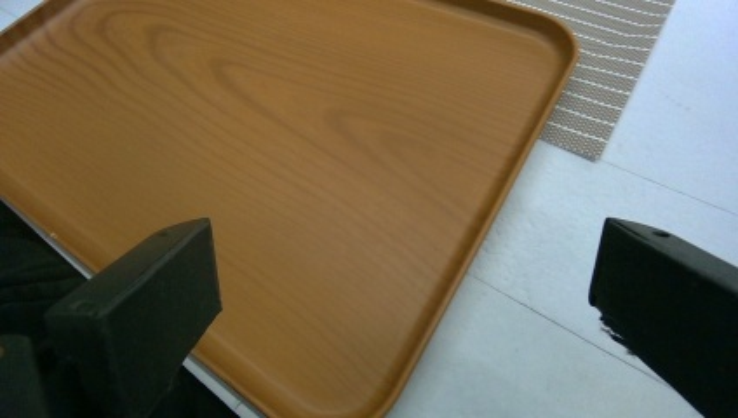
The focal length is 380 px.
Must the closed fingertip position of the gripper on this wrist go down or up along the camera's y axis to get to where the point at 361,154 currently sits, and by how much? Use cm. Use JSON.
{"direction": "up", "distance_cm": 3.7}

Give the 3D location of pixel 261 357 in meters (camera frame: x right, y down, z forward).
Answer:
(-0.047, 0.066, 0.168)

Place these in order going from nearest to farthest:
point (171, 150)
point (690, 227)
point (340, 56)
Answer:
point (690, 227) < point (171, 150) < point (340, 56)

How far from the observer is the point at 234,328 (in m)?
0.175

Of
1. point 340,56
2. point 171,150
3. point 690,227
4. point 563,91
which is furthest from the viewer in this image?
point 340,56

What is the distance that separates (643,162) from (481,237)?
0.340 ft

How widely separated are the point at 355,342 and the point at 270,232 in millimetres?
71

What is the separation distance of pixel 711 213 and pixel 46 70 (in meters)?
0.425

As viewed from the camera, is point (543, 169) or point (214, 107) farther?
point (214, 107)

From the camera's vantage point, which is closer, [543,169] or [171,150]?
[543,169]

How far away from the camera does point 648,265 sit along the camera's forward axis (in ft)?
0.253

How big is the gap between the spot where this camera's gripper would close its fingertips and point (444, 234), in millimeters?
79

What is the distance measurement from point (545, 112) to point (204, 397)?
21.4 cm

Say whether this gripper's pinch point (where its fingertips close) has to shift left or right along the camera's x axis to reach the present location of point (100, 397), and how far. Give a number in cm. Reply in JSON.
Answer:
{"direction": "left", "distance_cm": 5.0}

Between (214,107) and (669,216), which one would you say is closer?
(669,216)

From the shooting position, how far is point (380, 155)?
0.690 ft

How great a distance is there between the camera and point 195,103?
9.61 inches

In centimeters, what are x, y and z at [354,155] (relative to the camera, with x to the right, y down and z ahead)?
(-0.8, -2.9, 21.2)

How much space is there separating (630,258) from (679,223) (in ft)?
0.446

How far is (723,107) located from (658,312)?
0.203 metres

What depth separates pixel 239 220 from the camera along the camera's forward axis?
201 mm

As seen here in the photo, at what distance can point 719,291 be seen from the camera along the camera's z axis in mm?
64

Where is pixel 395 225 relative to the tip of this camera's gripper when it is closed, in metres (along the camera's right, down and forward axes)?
(0.005, 0.002, 0.078)

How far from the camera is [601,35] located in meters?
0.238

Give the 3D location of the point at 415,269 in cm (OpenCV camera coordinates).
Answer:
(2.2, 2.9, 17.9)

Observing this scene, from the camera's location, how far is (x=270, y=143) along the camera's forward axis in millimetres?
222

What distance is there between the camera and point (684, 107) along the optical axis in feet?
0.685
